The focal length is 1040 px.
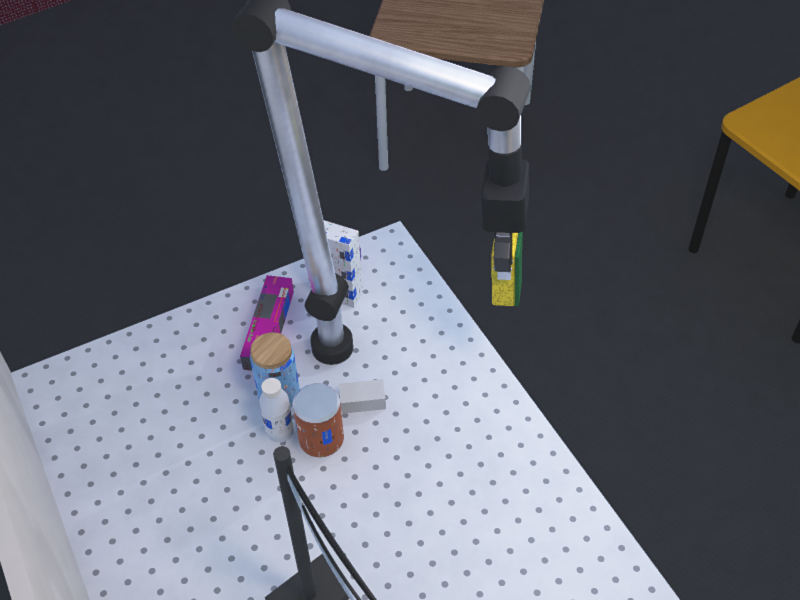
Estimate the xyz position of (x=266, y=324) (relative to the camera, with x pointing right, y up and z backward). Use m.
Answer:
(-0.232, -0.043, -1.803)

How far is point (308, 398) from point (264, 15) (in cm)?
60.8

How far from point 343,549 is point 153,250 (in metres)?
1.565

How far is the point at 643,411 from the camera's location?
100.11 inches

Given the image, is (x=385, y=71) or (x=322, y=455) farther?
(x=322, y=455)

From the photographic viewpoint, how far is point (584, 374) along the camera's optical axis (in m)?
2.617

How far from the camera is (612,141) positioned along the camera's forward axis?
3.176 meters

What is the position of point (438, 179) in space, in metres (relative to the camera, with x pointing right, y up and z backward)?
(0.114, 0.358, -3.082)

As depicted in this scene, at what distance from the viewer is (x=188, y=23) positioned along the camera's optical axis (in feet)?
11.829

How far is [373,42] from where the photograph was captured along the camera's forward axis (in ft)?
4.239

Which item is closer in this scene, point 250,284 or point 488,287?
point 250,284

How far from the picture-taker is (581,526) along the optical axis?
5.213 ft

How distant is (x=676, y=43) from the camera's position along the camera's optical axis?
11.429 ft

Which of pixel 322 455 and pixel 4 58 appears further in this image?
pixel 4 58

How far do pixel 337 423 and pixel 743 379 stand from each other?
1.365m

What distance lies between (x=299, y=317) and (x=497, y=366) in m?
0.366

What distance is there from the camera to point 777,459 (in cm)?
245.0
